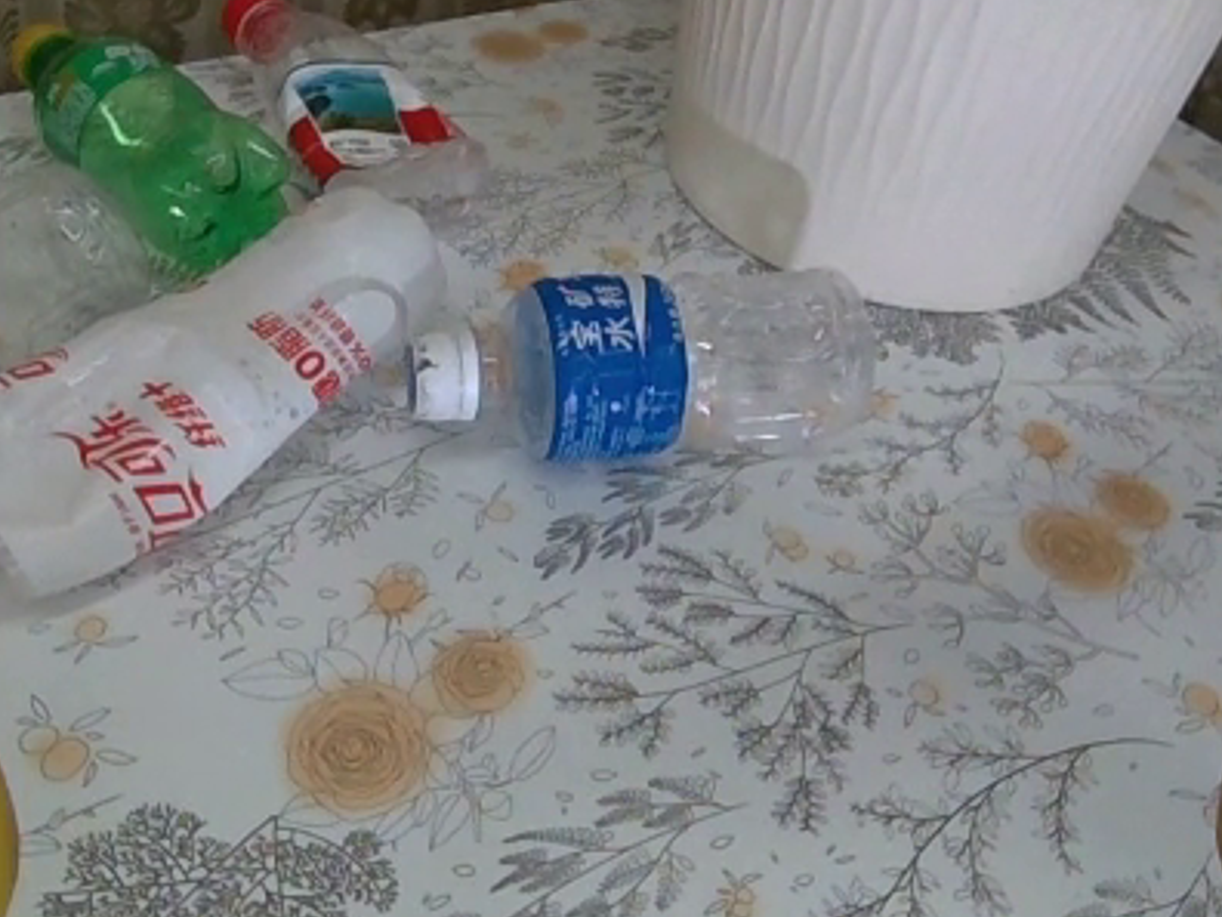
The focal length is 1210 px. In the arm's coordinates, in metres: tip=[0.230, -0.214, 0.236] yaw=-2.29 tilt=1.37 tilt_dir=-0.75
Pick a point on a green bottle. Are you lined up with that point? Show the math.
Green bottle: pixel (192, 174)
Going straight down, the gripper lands: below the image
Error right in the image ≈ -0.134 m
Error up in the image ≈ 0.348 m
Image right, in the arm's axes = (cos(yaw), sin(yaw)) = (cos(-2.29), sin(-2.29)) = (-0.659, -0.752)
Image up, in the arm's axes = (-sin(yaw), cos(yaw)) = (0.752, -0.659)
Move = error right * image right + error up * image up = -0.134 * (-0.659, -0.752) + 0.348 * (0.752, -0.659) = (0.350, -0.129) m
Target = tip + move = (0.230, -0.214) + (0.350, -0.129) = (0.580, -0.343) m
Distance to move = sqrt(0.350^2 + (-0.129)^2) = 0.373 m
Lined up (within 0.02 m)? 0.373 >= 0.02, so no
